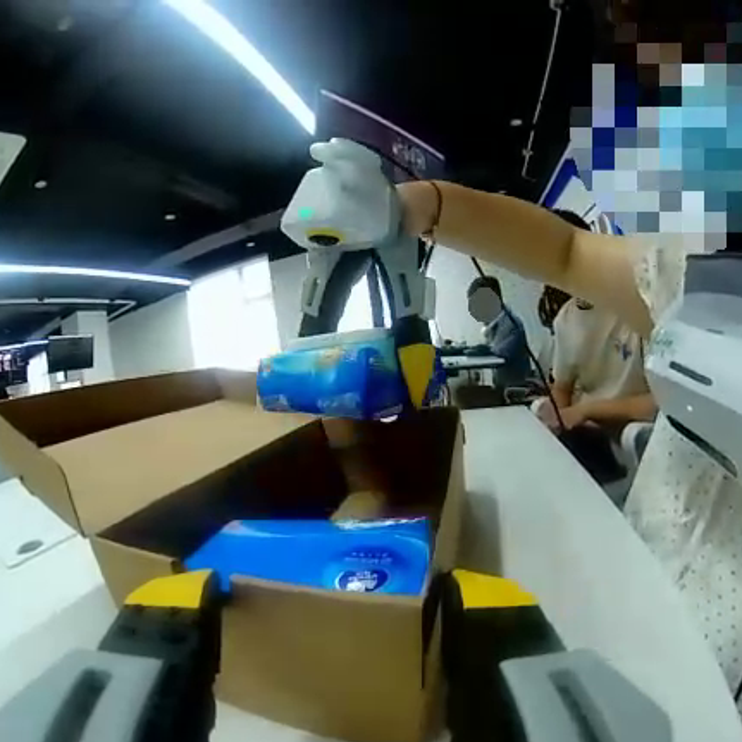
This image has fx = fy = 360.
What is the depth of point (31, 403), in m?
0.220
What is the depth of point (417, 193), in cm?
26.3
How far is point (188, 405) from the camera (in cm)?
39.8
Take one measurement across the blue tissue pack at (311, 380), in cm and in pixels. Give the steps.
Actual span ≈ 10.9 cm
Endpoints: (257, 385), (401, 372)
Span in the image = √((401 - 257)² + (385 - 372)²) = 145 px
